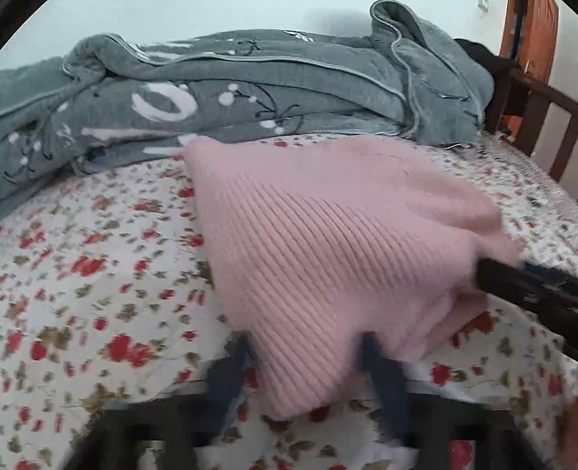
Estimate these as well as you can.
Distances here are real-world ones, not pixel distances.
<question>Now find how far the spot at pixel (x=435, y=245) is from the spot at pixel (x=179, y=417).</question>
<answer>12.4 cm</answer>
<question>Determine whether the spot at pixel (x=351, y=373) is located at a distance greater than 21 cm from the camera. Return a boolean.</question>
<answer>false</answer>
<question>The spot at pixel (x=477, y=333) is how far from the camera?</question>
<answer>13.1 cm</answer>
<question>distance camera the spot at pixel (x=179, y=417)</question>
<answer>5.6 cm</answer>
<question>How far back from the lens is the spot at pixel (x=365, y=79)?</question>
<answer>40.1 cm</answer>
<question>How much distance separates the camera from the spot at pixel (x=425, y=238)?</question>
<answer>11.3 cm</answer>
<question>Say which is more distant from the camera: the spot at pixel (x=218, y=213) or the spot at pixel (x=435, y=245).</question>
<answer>the spot at pixel (x=218, y=213)</answer>
